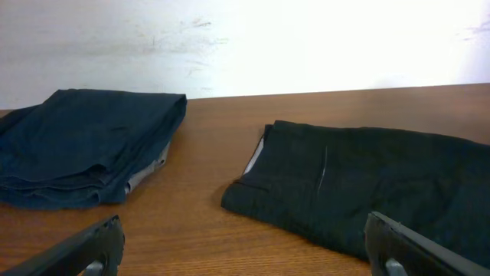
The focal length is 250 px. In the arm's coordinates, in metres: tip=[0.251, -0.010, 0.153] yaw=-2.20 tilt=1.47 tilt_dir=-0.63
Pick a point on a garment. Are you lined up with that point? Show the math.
Garment: at (285, 194)
Going straight down, the gripper lands: below the image
Error right in the image ≈ 0.049 m
Error up in the image ≈ 0.182 m
Image right, in the arm's axes = (cos(yaw), sin(yaw)) = (cos(-2.20), sin(-2.20)) = (-0.589, -0.808)
Image up, in the arm's axes = (-sin(yaw), cos(yaw)) = (0.808, -0.589)
Move = error right × image right + error up × image up = 0.049 × (-0.589, -0.808) + 0.182 × (0.808, -0.589) = (0.118, -0.147) m
Goal = tip + move = (0.251, -0.010) + (0.118, -0.147) = (0.369, -0.157) m
Distance to move = √(0.118² + (-0.147)²) = 0.189 m
Lined up (within 0.02 m)? 0.189 ≥ 0.02, so no
